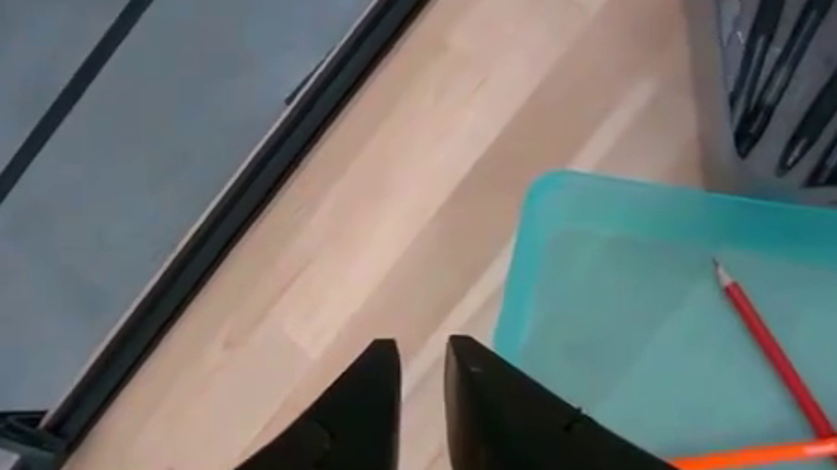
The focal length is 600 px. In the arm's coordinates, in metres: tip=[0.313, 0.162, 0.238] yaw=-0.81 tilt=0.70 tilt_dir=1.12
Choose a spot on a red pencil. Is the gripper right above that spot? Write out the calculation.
Red pencil: pixel (823, 426)
Going straight down, the gripper lands at: (506, 424)
Gap right in the picture ≈ 0.153 m
Gap up in the picture ≈ -0.003 m
Picture right, in the arm's axes = (cos(yaw), sin(yaw)) = (cos(-0.81), sin(-0.81)) = (0.689, -0.724)
Picture up, in the arm's axes = (-sin(yaw), cos(yaw)) = (0.724, 0.689)
Move = gap right · picture right + gap up · picture up = 0.153 · (0.689, -0.724) + (-0.003) · (0.724, 0.689) = (0.103, -0.113) m
New position = tip + move = (0.313, 0.162) + (0.103, -0.113) = (0.416, 0.049) m
Length of the move = √(0.103² + (-0.113)²) = 0.153 m
Lined up (within 0.02 m)? 0.153 ≥ 0.02, so no
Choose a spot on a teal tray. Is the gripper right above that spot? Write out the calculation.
Teal tray: pixel (621, 332)
Going straight down, the gripper lands at: (506, 424)
Gap right in the picture ≈ 0.066 m
Gap up in the picture ≈ 0.049 m
Picture right, in the arm's axes = (cos(yaw), sin(yaw)) = (cos(-0.81), sin(-0.81)) = (0.689, -0.724)
Picture up, in the arm's axes = (-sin(yaw), cos(yaw)) = (0.724, 0.689)
Move = gap right · picture right + gap up · picture up = 0.066 · (0.689, -0.724) + 0.049 · (0.724, 0.689) = (0.081, -0.014) m
New position = tip + move = (0.313, 0.162) + (0.081, -0.014) = (0.394, 0.148) m
Length of the move = √(0.081² + (-0.014)²) = 0.082 m
Lined up (within 0.02 m)? 0.082 ≥ 0.02, so no
